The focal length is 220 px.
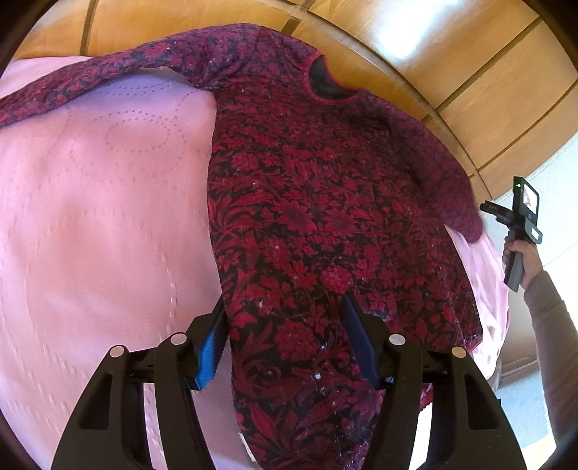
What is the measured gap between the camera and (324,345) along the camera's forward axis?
99 mm

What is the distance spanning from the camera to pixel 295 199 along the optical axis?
14.9 centimetres

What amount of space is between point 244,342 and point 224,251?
46 mm

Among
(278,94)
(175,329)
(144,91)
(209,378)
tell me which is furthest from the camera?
(278,94)

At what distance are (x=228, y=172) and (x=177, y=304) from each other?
0.282ft

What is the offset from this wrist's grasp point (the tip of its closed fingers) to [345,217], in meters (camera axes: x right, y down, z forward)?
(0.044, -0.052, 0.036)

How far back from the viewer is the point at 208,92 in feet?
0.64

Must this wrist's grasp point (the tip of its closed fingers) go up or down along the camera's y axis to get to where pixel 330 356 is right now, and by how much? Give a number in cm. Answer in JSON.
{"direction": "down", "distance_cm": 2.2}

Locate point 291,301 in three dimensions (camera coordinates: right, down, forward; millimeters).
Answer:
(1, 30, 104)

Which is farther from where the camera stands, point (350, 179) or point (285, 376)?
point (350, 179)

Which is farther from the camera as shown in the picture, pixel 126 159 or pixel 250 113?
pixel 250 113

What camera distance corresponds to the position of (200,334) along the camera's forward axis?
7.6cm

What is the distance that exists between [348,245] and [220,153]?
112mm

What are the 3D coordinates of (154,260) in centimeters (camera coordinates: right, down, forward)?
(-7.3, 1.1, 10.5)

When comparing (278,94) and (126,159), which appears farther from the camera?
(278,94)

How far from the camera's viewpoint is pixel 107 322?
0.08 meters

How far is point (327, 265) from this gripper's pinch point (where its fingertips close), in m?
0.03

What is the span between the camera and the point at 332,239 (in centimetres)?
14.7

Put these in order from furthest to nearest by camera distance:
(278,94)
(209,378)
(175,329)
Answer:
(278,94) > (175,329) > (209,378)

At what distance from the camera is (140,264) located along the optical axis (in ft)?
0.33

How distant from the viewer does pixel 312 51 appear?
9.31 inches

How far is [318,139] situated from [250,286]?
0.18 metres

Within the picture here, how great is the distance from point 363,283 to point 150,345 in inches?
5.24

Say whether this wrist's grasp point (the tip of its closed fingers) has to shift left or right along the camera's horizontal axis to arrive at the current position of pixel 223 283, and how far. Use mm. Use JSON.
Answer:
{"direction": "left", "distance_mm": 31}

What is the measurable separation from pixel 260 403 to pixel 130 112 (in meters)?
0.22

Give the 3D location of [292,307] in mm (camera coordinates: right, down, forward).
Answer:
(2, 32, 102)

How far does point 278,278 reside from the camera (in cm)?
10.8
